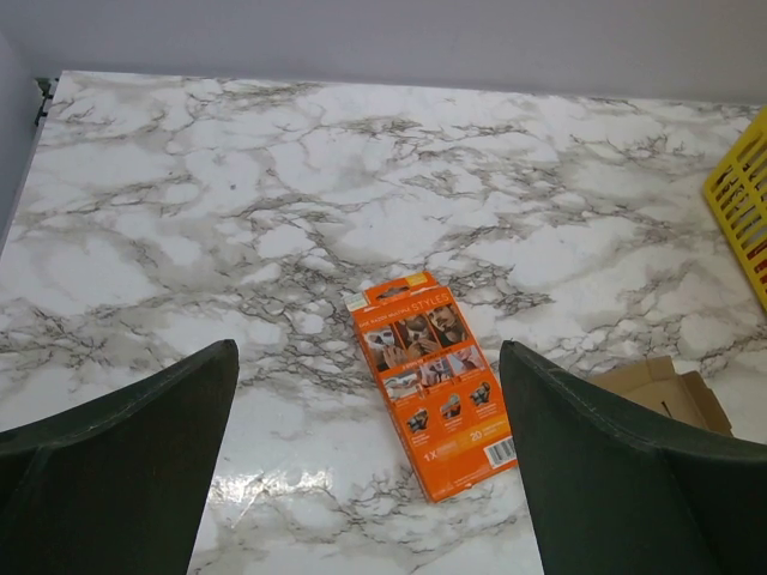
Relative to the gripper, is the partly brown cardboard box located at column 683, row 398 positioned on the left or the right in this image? right
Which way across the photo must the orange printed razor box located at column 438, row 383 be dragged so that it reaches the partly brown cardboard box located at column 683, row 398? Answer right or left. right
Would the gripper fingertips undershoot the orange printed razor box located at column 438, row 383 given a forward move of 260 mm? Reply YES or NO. NO
